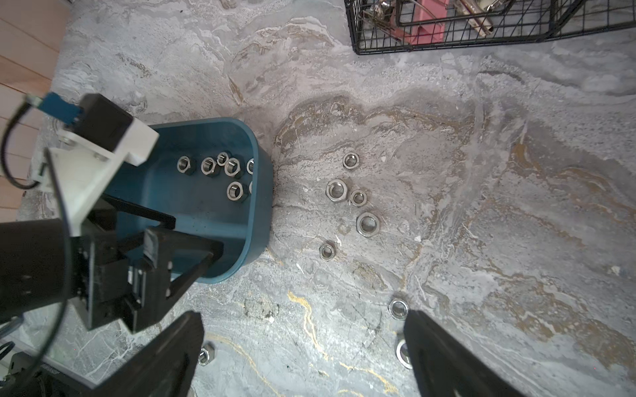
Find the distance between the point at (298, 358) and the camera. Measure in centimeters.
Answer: 24.7 cm
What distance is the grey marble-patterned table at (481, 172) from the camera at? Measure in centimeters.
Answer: 21.8 cm
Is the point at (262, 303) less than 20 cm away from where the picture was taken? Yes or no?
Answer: No
